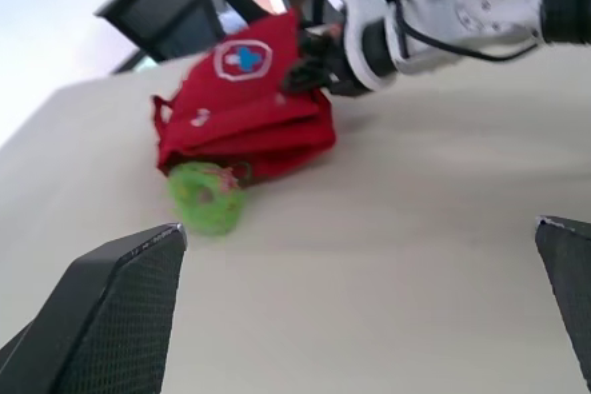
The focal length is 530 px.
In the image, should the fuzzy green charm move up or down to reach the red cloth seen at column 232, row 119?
up
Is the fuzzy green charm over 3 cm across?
yep
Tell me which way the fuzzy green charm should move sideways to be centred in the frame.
right
